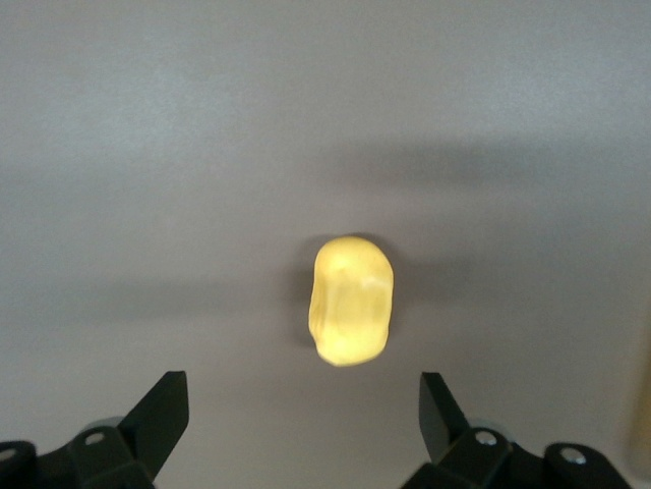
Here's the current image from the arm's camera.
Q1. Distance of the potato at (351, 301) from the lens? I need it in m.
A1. 0.239

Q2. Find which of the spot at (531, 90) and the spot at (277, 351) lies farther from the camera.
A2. spot at (277, 351)

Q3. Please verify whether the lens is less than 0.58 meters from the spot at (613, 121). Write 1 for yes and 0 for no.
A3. 1

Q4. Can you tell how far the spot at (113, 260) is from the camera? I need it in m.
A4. 0.286

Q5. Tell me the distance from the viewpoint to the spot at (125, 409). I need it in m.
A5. 0.314

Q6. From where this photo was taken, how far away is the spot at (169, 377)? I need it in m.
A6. 0.142

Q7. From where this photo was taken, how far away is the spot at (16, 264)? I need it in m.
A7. 0.286

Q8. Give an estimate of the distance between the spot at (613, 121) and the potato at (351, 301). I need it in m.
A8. 0.215

